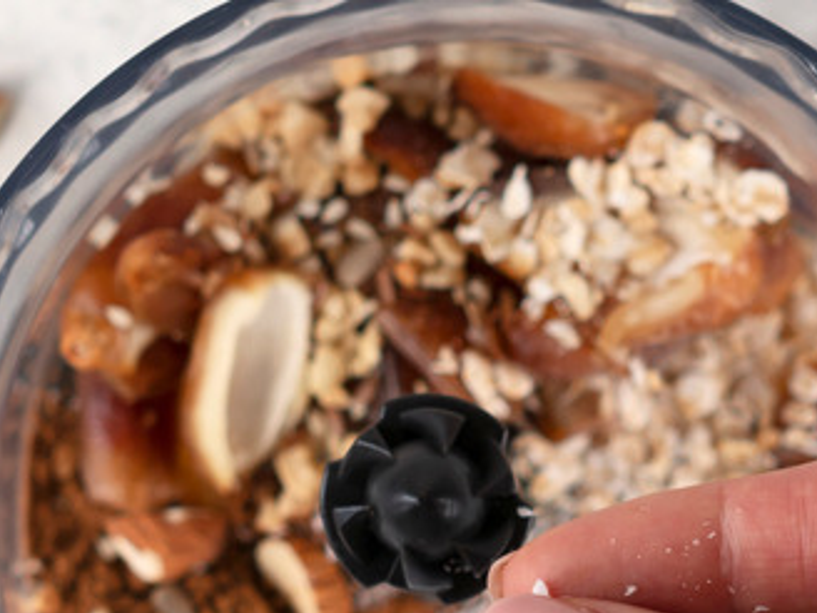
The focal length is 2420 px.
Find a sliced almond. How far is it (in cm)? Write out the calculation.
Location: (245, 375)
Endpoints: (215, 489), (275, 270)
Size in the image = sqrt((275 - 215)^2 + (489 - 270)^2) = 227 px
Actual size ≈ 2.3 cm
Distance from the camera = focal length * actual size / size in the image = 2420 * 2.3 / 227 = 24.5 cm
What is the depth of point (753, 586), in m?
0.222
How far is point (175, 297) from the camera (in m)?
0.245
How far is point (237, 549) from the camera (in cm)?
25.1
